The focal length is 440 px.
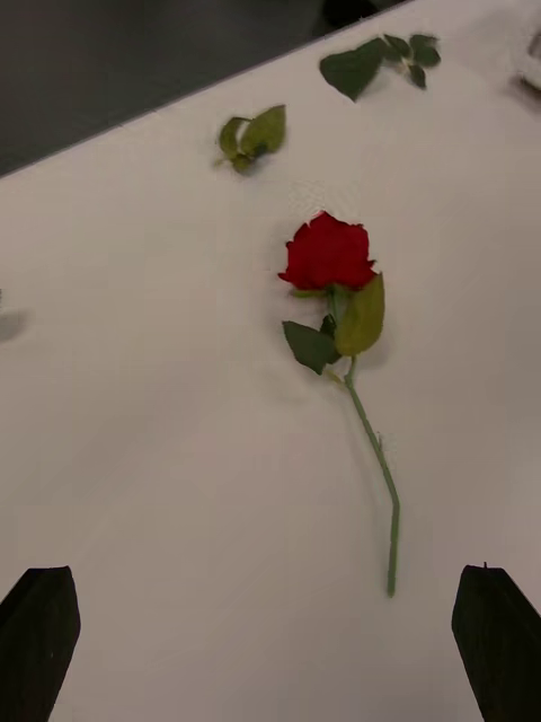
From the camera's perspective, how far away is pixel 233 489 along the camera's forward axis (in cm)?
32.9

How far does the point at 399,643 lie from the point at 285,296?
29.1 cm

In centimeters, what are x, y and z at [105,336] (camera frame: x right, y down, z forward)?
(-13.3, -2.0, 36.1)

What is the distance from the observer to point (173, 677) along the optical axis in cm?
27.1

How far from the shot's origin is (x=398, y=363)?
0.408m

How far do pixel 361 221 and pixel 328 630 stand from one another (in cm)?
38.6

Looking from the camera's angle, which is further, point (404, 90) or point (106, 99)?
point (106, 99)

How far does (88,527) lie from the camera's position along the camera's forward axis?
298 mm

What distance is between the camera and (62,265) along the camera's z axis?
382 mm

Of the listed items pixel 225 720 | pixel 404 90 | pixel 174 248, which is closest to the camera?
pixel 225 720

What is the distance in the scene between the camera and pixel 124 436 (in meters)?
0.330

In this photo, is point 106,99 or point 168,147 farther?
point 106,99

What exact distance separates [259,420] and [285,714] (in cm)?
19.4

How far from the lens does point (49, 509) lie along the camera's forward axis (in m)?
0.298

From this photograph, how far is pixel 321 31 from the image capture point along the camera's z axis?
2.050 metres

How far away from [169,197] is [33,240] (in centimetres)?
13.4

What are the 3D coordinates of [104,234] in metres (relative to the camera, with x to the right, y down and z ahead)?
(-0.151, -0.117, 0.405)

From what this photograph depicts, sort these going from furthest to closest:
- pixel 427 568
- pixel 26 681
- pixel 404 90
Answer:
pixel 404 90 → pixel 427 568 → pixel 26 681

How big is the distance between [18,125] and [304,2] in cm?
154.0

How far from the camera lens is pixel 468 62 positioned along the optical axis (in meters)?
0.687

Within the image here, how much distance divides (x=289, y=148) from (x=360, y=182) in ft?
0.299

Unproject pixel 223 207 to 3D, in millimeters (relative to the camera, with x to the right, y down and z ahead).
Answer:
(-45, -157, 449)

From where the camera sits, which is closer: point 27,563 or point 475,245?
point 27,563
